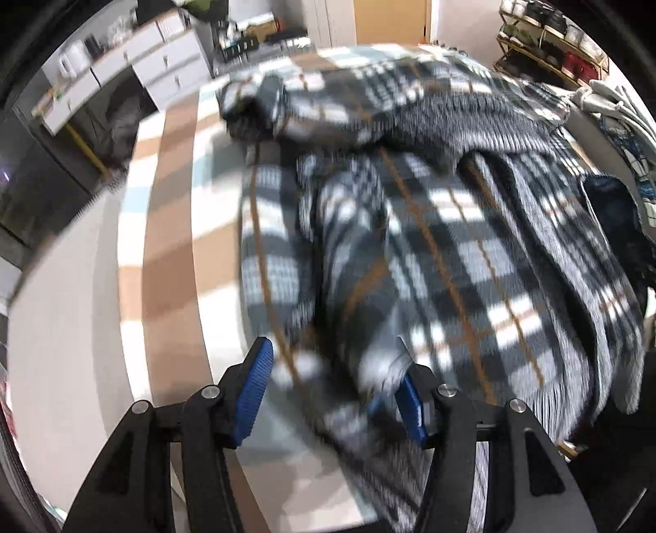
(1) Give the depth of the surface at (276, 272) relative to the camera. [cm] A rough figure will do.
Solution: 16
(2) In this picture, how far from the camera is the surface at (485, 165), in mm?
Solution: 177
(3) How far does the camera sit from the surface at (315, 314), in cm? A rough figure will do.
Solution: 15
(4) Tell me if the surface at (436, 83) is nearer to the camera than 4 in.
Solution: No.
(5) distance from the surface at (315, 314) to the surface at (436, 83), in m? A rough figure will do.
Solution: 0.26
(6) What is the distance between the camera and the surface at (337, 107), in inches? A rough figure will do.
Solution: 8
